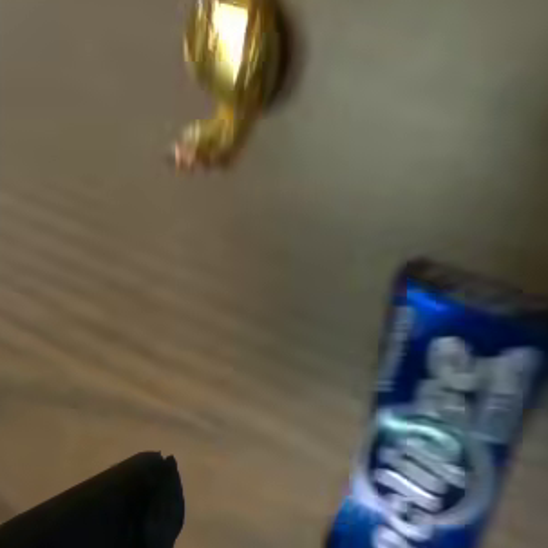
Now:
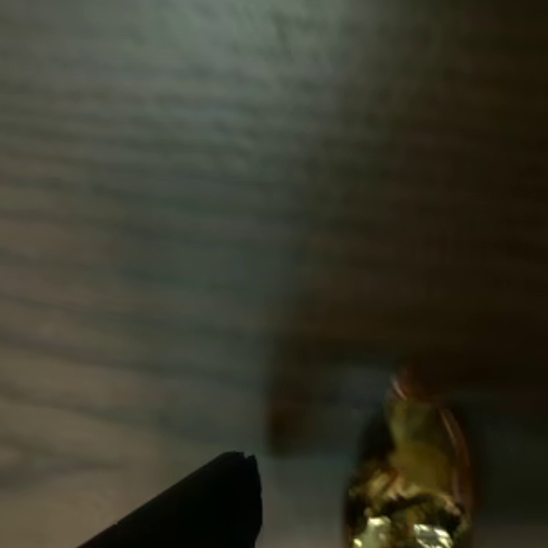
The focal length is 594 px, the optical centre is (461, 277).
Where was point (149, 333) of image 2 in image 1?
out of view
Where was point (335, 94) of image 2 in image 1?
out of view
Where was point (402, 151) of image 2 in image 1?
out of view
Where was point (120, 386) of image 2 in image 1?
out of view
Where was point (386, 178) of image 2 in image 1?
out of view
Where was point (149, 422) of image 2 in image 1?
out of view
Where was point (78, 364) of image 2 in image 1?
out of view
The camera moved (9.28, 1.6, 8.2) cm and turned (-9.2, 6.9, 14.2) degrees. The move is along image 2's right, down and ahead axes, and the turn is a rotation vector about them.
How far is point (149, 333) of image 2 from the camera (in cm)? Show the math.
Match in image 1: out of view, so can't triangulate
Estimated depth ≈ 9.4 cm
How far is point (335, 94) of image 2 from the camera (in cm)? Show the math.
Match in image 1: out of view, so can't triangulate
Estimated depth ≈ 8.2 cm
